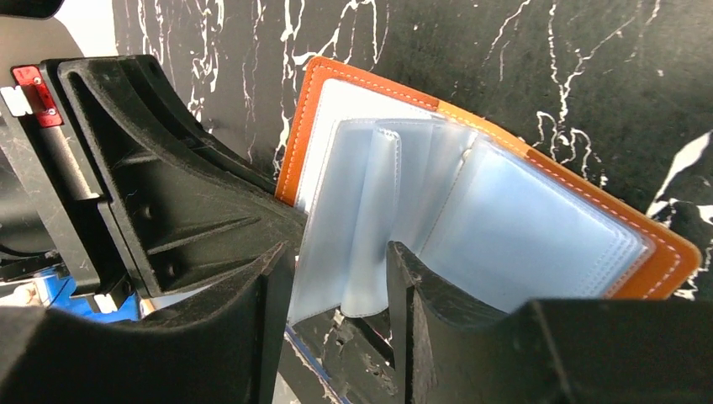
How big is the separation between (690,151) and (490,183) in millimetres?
56

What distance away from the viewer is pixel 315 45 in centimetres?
20.6

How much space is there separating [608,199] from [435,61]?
0.285ft

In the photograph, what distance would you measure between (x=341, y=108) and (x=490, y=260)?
0.279 feet

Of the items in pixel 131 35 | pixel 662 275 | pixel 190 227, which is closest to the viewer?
pixel 662 275

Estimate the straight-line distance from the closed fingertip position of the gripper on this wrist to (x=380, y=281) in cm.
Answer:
2.7

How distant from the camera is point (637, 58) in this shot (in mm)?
109

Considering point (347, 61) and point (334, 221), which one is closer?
point (334, 221)

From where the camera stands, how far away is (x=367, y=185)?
0.456 feet

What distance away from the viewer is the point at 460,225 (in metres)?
0.14

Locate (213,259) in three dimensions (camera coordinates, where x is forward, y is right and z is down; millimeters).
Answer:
(173, -68, 26)

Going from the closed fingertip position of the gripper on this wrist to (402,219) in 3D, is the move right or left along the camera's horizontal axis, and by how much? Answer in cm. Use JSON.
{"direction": "right", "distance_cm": 2.6}

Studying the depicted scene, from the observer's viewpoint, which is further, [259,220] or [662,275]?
[259,220]

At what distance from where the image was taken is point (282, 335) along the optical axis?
0.412 feet

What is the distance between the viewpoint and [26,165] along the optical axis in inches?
5.01

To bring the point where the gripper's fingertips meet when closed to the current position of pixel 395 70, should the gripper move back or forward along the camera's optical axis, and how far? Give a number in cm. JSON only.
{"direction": "forward", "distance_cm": 2.3}

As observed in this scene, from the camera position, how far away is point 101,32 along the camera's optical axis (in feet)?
1.61

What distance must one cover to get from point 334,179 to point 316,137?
0.107 ft

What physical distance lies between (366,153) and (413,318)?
0.07 meters

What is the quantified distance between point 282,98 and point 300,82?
0.074 ft

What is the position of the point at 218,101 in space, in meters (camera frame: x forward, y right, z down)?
(0.302, -0.116, -0.087)

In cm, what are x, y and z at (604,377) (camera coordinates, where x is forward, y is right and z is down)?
(3.0, 2.0, 1.4)

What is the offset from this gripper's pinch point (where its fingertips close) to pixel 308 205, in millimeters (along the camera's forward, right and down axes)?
(26, -16, -18)

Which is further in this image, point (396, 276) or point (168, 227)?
point (168, 227)

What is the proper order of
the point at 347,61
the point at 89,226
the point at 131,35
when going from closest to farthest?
the point at 89,226 < the point at 347,61 < the point at 131,35

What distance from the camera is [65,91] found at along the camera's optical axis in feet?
0.41

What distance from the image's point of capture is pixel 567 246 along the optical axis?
0.12 meters
